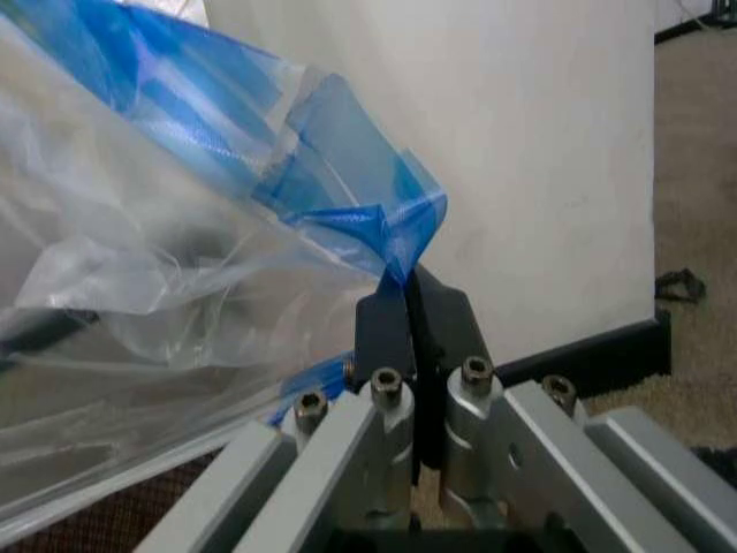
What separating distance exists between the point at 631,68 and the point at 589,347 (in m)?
0.191

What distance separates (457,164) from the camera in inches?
12.82

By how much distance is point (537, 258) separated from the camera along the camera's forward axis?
346 mm

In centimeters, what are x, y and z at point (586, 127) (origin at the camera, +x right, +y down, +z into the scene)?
(19.0, -9.8, 31.6)

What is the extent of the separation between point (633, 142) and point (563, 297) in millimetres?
116

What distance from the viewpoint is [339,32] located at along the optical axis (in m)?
0.300

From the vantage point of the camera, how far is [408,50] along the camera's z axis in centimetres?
30.3

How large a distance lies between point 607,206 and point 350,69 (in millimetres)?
244

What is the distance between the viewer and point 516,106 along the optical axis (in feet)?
1.027

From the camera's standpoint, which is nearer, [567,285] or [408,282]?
[408,282]

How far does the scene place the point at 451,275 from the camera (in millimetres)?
352

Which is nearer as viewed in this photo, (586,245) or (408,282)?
(408,282)

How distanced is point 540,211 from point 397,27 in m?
0.173

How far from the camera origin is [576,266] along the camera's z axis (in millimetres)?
347

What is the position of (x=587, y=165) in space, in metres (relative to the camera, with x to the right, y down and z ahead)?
(0.196, -0.075, 0.324)

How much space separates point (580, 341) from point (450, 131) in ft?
0.674

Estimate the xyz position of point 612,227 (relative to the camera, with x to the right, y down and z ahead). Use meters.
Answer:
(0.226, -0.036, 0.336)

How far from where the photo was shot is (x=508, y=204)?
33.4 centimetres

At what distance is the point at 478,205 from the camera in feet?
1.099

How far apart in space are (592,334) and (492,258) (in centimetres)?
12.3
